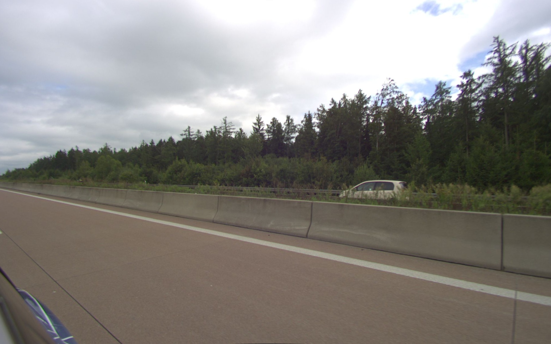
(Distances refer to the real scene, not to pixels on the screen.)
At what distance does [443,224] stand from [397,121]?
70.1 metres

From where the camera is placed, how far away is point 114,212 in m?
11.6

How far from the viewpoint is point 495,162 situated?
108ft

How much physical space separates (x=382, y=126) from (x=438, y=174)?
15505mm

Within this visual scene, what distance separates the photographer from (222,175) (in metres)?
64.2

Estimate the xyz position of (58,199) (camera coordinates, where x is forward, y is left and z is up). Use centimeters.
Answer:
(1872, 1394, -184)

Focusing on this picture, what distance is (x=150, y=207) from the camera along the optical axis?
38.5 feet

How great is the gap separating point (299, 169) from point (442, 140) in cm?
3759

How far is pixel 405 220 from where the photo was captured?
5.35 m

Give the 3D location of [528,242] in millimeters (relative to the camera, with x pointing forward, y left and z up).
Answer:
(4200, -3773, -1024)

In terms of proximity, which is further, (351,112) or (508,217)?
(351,112)

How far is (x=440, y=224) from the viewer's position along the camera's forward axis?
16.2 ft

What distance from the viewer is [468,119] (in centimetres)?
5701

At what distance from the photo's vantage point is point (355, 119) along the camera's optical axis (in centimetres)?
7192

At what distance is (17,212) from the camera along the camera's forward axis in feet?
39.9

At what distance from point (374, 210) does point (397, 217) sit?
1.48 feet

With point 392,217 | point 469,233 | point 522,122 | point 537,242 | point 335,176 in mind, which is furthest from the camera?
point 522,122

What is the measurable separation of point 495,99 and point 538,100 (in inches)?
492

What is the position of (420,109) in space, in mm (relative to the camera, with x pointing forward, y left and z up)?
(64687, -33797, 13643)

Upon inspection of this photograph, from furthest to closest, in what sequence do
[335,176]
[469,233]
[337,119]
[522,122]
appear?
[337,119] > [522,122] > [335,176] > [469,233]

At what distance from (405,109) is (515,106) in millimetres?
20018

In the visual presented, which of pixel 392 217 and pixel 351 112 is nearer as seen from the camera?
pixel 392 217
